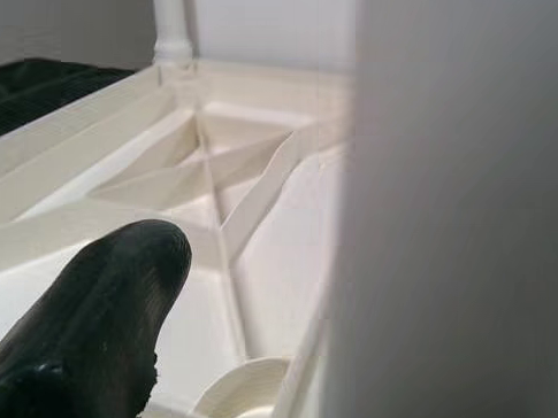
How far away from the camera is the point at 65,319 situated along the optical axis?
0.212 feet

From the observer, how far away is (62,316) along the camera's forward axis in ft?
0.213

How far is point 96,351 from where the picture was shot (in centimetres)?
6.4

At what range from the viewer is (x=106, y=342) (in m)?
0.066

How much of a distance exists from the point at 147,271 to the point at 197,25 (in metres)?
0.524

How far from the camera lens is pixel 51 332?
63mm

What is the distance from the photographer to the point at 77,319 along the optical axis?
0.212 feet

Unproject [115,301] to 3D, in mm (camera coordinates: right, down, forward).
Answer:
(-24, 14, 69)

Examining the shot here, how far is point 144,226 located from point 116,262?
1.3 centimetres

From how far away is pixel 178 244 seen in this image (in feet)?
0.301

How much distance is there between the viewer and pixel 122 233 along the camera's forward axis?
0.272ft

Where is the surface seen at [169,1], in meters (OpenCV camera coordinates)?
(-0.129, -0.246, 0.539)
